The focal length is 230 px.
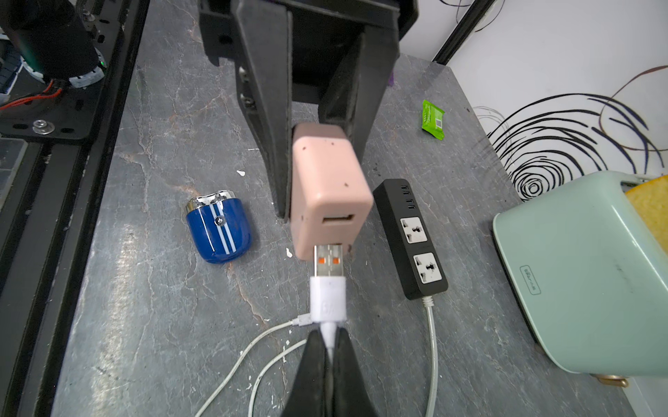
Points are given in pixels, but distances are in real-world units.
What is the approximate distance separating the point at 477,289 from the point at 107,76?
57.7 centimetres

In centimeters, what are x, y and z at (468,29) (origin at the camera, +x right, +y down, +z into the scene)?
(38.0, -44.9, 62.7)

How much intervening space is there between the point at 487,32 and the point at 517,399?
0.736 metres

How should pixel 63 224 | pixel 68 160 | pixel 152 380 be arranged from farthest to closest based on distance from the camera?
1. pixel 68 160
2. pixel 63 224
3. pixel 152 380

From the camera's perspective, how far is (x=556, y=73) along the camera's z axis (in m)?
0.475

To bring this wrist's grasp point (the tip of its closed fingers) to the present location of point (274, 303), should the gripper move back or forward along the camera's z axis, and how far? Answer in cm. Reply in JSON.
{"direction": "forward", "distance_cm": 15.8}

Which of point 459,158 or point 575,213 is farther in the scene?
point 459,158

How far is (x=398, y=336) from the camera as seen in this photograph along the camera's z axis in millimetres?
284

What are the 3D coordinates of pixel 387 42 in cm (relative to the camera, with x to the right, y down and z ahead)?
(2.6, -6.8, 10.4)

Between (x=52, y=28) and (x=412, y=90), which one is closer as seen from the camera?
(x=52, y=28)

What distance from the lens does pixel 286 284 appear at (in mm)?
266

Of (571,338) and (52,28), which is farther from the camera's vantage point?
(571,338)

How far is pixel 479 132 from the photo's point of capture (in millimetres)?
564

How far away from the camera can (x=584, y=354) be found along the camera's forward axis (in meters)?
0.294

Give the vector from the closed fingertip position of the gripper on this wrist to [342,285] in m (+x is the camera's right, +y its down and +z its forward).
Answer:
(0.005, -0.022, -0.002)

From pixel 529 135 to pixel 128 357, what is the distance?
29.39 inches

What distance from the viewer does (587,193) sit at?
29.5 cm

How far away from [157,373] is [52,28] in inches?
12.65

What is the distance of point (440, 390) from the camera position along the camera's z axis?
10.80 inches

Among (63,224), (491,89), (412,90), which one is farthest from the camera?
(491,89)

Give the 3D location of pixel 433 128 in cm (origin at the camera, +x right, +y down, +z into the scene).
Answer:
(21.7, -15.1, 47.7)

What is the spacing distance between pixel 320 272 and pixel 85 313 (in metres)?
0.240

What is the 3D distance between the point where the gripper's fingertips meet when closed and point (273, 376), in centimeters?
17.4

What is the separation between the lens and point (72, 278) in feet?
0.685

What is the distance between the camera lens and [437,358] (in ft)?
0.950

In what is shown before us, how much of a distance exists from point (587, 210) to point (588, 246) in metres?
0.042

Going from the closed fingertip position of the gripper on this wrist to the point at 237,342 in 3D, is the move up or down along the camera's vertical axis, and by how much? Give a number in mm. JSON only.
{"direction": "down", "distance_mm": 72}
